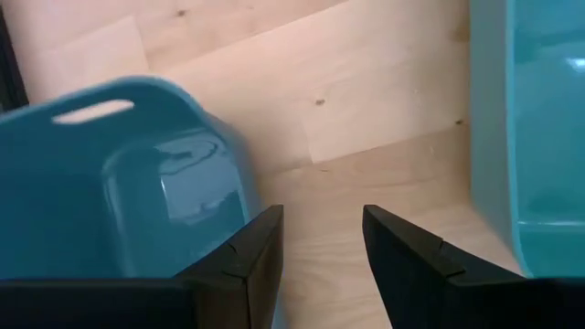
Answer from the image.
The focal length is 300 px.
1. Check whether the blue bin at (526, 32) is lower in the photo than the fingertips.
No.
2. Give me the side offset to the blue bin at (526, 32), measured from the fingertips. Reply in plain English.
The sideways correction needed to align the end effector with the blue bin at (526, 32) is 12 centimeters right.
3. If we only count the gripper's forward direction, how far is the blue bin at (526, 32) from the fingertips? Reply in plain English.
To be level with the blue bin at (526, 32), the gripper must still advance 8 centimeters.
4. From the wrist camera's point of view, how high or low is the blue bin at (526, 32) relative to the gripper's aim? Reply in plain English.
Viewed through the wrist-mounted camera, the blue bin at (526, 32) is displaced vertically from the gripper's boresight by 7 centimeters up.
